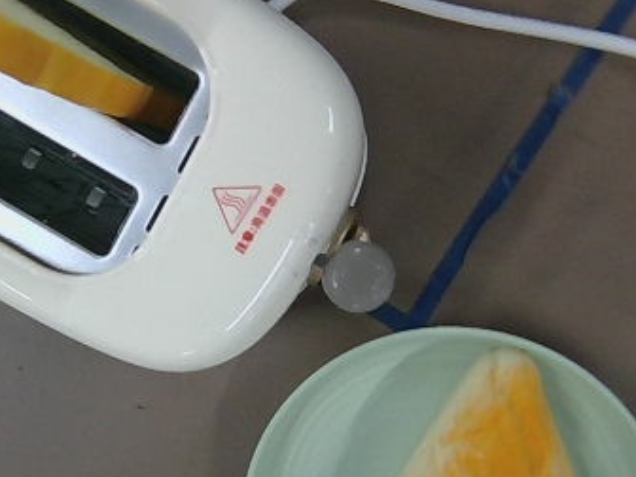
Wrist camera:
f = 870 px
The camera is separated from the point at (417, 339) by 41 cm.
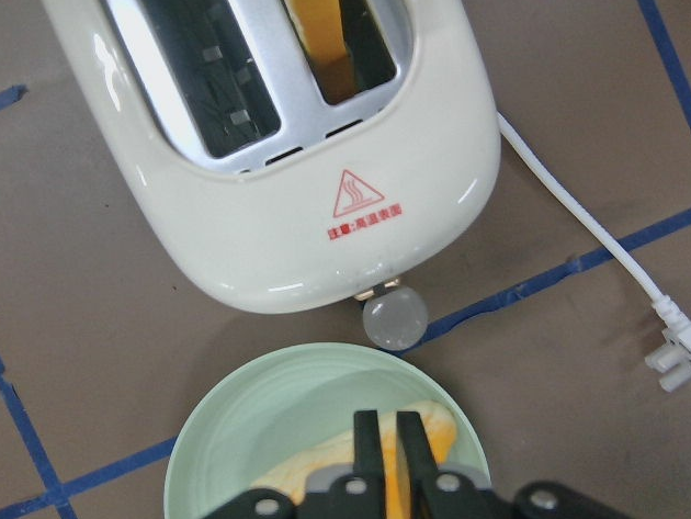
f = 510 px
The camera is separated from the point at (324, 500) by 11 cm.
